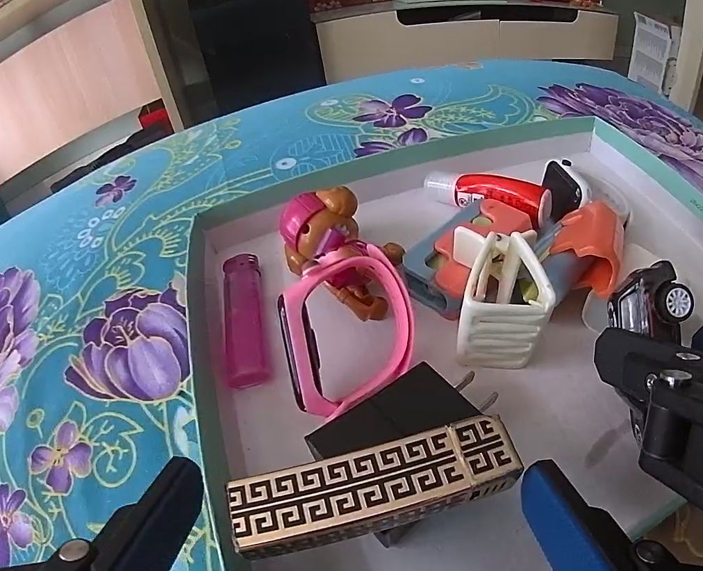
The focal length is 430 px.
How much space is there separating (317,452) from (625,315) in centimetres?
11.5

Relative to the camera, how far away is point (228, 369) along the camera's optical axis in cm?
18.1

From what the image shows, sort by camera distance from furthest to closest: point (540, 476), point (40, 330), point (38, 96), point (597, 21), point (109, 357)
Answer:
point (597, 21) → point (38, 96) → point (40, 330) → point (109, 357) → point (540, 476)

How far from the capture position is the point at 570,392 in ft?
0.509

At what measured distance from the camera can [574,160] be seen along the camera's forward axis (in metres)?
0.275

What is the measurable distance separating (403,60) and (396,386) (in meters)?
1.371

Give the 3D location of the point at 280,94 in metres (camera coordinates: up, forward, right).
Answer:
(0.584, 1.196, -0.214)

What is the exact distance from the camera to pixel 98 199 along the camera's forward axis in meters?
0.324

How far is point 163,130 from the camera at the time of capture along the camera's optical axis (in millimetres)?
1223

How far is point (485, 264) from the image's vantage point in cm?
14.2

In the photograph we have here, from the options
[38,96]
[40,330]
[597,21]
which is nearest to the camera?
[40,330]

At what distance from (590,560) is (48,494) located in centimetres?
22.1

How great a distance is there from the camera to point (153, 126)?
1.248 metres

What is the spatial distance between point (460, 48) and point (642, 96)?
1.100 meters

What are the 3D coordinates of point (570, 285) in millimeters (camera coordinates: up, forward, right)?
(2, 160, 90)

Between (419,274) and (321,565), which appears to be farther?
(419,274)

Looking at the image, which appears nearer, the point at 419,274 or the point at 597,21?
the point at 419,274

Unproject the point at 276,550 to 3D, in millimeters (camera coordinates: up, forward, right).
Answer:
(-69, 95, -20)

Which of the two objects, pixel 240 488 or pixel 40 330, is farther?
pixel 40 330

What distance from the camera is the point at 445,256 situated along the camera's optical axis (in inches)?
7.73

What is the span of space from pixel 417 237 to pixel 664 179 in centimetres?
17.6

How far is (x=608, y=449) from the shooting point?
0.136m

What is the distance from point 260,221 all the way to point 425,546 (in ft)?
0.642
